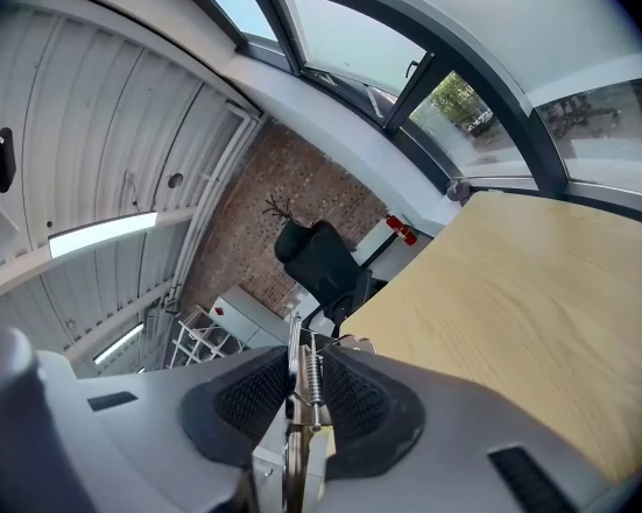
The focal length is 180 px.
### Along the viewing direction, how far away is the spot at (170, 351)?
3.89 m

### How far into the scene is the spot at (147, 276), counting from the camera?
2.39 m

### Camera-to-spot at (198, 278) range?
3.18 m

